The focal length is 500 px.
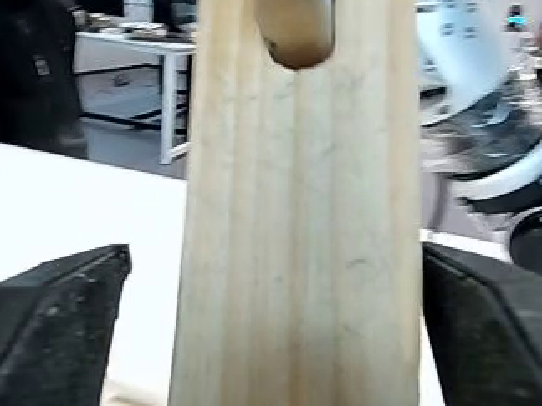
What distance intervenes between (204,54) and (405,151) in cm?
3.9

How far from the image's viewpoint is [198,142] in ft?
0.29

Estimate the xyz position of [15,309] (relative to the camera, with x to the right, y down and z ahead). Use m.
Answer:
(-0.036, 0.015, 0.069)

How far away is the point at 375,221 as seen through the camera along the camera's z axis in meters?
0.08

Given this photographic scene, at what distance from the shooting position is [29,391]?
0.206 ft

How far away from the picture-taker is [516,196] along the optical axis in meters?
0.31

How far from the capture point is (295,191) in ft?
0.28

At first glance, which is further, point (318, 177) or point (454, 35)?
point (454, 35)

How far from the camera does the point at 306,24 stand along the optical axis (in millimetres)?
84

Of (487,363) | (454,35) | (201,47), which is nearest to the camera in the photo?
(487,363)

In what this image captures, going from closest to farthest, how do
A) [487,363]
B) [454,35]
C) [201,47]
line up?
[487,363], [201,47], [454,35]

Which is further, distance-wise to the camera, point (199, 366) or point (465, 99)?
point (465, 99)

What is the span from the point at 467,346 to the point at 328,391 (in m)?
0.02

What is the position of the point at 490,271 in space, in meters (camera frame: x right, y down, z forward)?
(0.034, 0.011, 0.079)

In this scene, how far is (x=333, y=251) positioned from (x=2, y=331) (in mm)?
49

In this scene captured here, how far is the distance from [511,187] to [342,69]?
25.8 cm

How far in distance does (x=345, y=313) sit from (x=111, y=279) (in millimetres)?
43

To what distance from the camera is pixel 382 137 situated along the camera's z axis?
0.08 meters

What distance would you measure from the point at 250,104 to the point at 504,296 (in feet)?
0.16

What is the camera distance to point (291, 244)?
0.08 meters

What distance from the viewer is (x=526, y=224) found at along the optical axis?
11.92 inches

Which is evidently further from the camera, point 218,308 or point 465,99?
point 465,99

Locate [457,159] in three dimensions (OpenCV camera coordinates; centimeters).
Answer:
(11.0, -2.5, 30.5)
